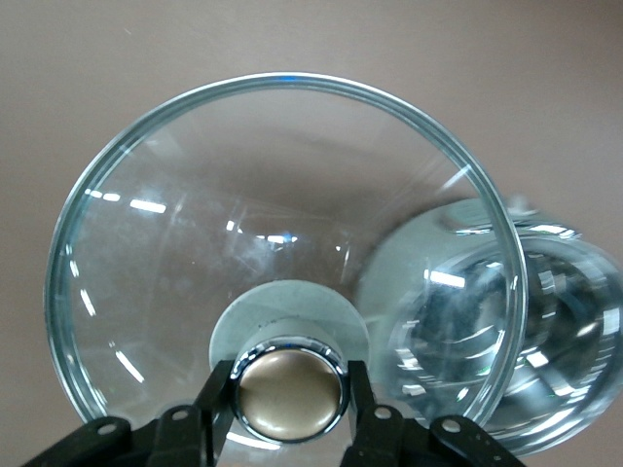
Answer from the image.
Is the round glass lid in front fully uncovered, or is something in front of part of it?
Part of it is hidden behind the gripper at the bottom.

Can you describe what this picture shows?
A black gripper is at the round knob of a clear glass lid, with another clear glass object partly behind it on a plain brownish surface.

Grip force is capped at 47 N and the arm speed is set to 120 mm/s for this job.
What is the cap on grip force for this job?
47 N

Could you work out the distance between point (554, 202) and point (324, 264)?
27.8 centimeters

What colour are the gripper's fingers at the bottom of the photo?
The gripper's fingers are black.

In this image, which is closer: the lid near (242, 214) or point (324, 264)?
the lid near (242, 214)

